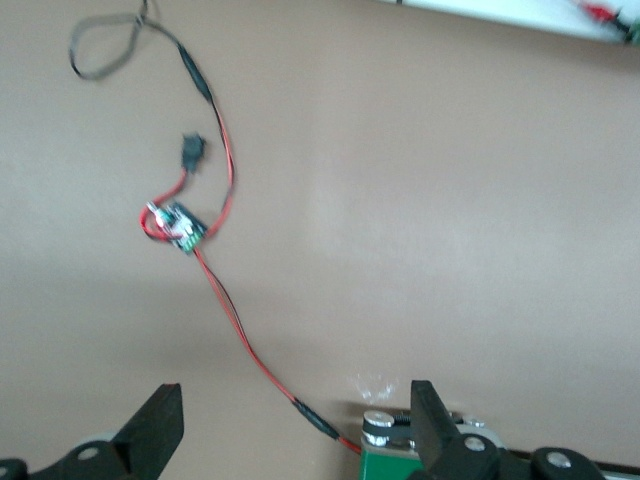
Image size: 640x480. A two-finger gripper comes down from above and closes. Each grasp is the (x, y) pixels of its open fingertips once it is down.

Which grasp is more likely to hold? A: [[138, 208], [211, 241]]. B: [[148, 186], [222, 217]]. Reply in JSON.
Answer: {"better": "A", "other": "misses"}

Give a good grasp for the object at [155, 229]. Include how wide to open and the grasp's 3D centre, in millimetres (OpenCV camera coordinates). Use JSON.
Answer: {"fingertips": [[136, 207], [213, 241]], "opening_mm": 89, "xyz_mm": [-157, -21, 410]}

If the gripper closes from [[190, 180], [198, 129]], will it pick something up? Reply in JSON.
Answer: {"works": true}

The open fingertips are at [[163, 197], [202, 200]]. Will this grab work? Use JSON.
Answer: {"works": false, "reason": "misses"}

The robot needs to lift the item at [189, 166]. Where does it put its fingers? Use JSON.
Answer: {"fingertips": [[175, 152], [213, 157]]}

